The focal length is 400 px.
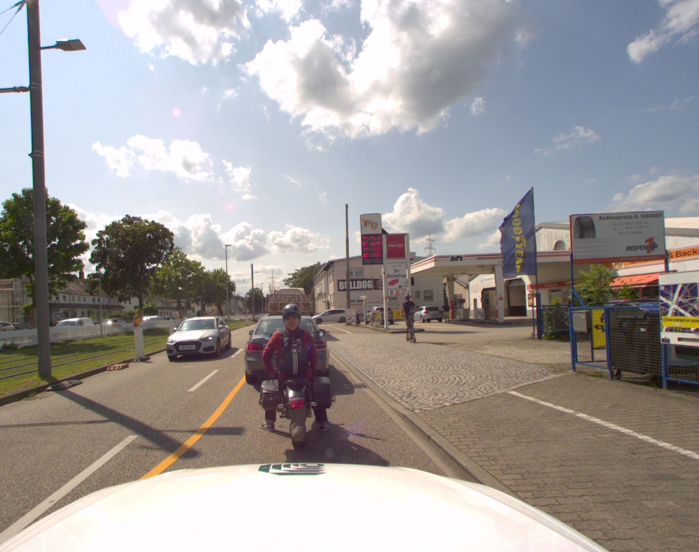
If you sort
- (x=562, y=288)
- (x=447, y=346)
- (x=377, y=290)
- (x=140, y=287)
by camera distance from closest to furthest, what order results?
(x=447, y=346) → (x=562, y=288) → (x=140, y=287) → (x=377, y=290)

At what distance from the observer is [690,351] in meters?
6.32

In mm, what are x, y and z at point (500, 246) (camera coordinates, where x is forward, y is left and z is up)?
(18206, -6073, 1152)

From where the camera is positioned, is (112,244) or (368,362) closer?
(368,362)

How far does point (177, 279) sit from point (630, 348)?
52.4 metres

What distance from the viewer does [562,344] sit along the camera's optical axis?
1535 centimetres

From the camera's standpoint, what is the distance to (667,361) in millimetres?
7135

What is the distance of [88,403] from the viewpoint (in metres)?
6.60

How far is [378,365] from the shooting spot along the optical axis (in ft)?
36.0

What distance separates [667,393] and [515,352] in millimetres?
5894

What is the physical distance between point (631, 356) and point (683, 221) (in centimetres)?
3139

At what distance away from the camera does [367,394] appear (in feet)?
24.8

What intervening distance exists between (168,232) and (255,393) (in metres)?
39.5

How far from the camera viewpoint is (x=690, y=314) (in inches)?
248

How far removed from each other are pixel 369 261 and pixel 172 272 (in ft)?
134

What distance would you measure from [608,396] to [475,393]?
1.80 meters

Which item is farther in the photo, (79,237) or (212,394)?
(79,237)

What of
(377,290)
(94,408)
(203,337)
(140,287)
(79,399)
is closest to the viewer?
(94,408)

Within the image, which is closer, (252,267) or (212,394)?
(212,394)

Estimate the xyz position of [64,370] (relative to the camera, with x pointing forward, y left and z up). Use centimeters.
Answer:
(1042, 837, -270)

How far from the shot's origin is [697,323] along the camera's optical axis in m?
6.24

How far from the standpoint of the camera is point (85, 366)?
1129 centimetres

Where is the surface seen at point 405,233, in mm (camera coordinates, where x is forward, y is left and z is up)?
(26744, -3252, 2594)
